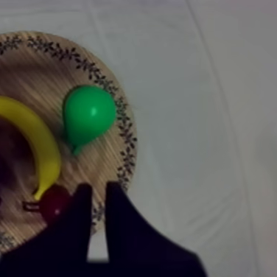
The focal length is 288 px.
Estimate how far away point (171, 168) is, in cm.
45.2
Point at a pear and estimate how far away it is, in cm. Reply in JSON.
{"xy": [89, 113], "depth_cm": 34.2}
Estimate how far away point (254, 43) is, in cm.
42.1
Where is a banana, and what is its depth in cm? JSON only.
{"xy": [35, 141], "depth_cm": 33.9}
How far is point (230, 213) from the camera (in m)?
0.508
